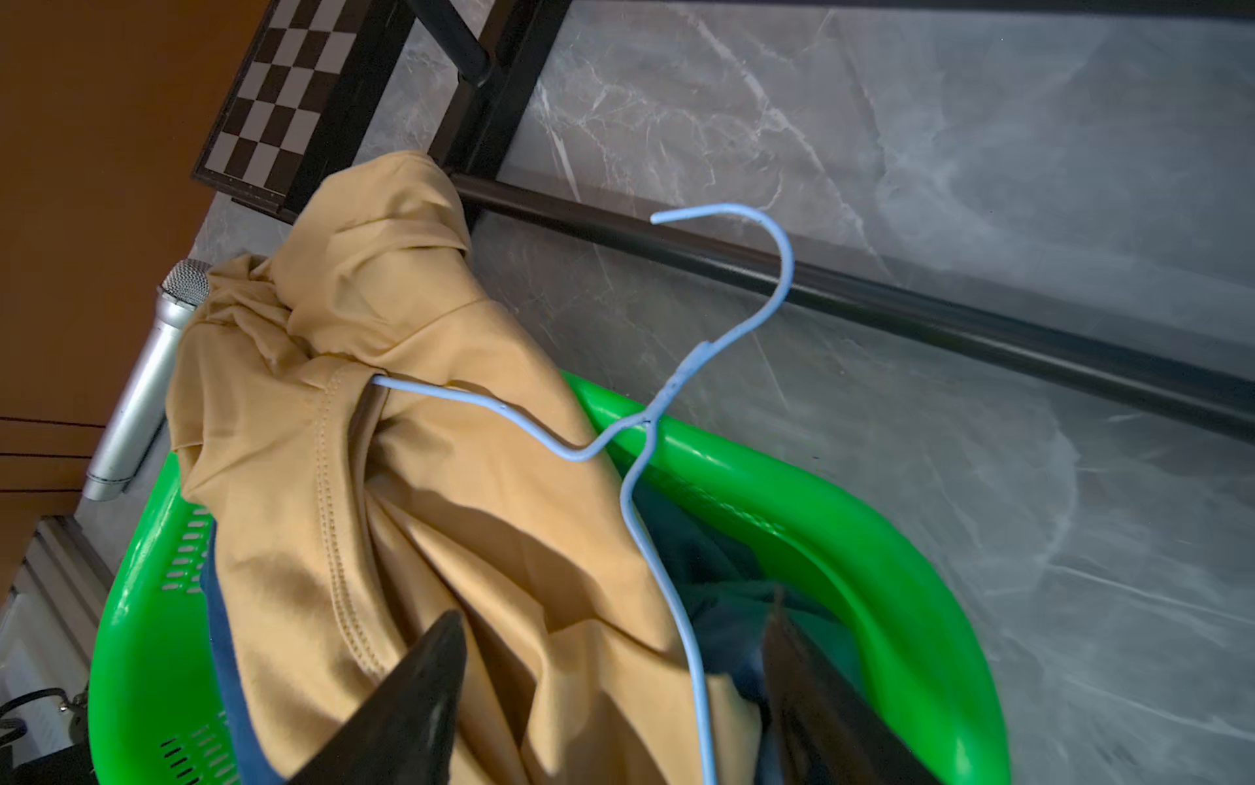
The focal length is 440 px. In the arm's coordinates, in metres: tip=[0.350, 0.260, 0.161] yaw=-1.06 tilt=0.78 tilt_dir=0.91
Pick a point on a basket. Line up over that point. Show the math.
Basket: at (821, 541)
Where the gripper would land: (667, 596)
Error right in the image ≈ 0.045 m
Error up in the image ≈ 0.015 m
Image right, in the arm's axes = (cos(yaw), sin(yaw)) = (cos(-1.06), sin(-1.06)) = (0.489, -0.872)
Image up, in the arm's axes = (-sin(yaw), cos(yaw)) = (0.872, 0.489)
Move = error right · image right + error up · image up = 0.045 · (0.489, -0.872) + 0.015 · (0.872, 0.489) = (0.035, -0.032) m
New position = tip + move = (0.350, 0.260) + (0.035, -0.032) = (0.385, 0.228) m
Distance to move = √(0.035² + (-0.032)²) = 0.047 m
Already lined up (within 0.02 m)? 0.047 ≥ 0.02, so no
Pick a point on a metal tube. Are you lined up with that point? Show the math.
Metal tube: at (925, 317)
Where the gripper would land: (667, 596)
Error right in the image ≈ 0.098 m
Error up in the image ≈ 0.099 m
Image right, in the arm's axes = (cos(yaw), sin(yaw)) = (cos(-1.06), sin(-1.06)) = (0.489, -0.872)
Image up, in the arm's axes = (-sin(yaw), cos(yaw)) = (0.872, 0.489)
Move = error right · image right + error up · image up = 0.098 · (0.489, -0.872) + 0.099 · (0.872, 0.489) = (0.134, -0.037) m
New position = tip + move = (0.350, 0.260) + (0.134, -0.037) = (0.484, 0.223) m
Distance to move = √(0.134² + (-0.037)²) = 0.139 m
Lined up (within 0.02 m)? 0.139 ≥ 0.02, so no
